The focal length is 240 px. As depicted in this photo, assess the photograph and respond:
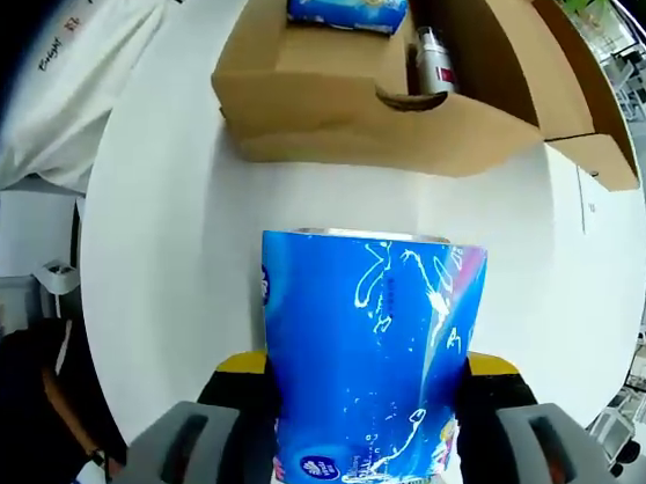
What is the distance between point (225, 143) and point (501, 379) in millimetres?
211

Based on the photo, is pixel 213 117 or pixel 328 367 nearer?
pixel 328 367

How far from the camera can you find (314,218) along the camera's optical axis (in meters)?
0.161

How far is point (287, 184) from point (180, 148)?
9.8cm

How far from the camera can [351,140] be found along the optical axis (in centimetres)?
12.3

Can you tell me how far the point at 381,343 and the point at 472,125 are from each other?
101 millimetres

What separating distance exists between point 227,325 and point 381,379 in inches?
4.73

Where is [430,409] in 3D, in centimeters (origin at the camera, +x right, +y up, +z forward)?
(3.9, -6.6, 7.2)

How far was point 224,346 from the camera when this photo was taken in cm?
15.4

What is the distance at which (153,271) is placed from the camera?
0.154m

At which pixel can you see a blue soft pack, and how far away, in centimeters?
(368, 356), 7.4 centimeters

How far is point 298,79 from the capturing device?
0.238 ft

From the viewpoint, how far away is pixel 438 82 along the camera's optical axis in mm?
135

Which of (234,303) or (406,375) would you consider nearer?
(406,375)

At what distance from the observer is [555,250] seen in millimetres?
170

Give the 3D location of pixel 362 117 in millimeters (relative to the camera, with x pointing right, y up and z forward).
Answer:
(16, 55, 97)

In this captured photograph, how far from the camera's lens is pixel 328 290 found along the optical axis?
0.263 feet

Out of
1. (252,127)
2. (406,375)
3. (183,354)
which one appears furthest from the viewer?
(183,354)
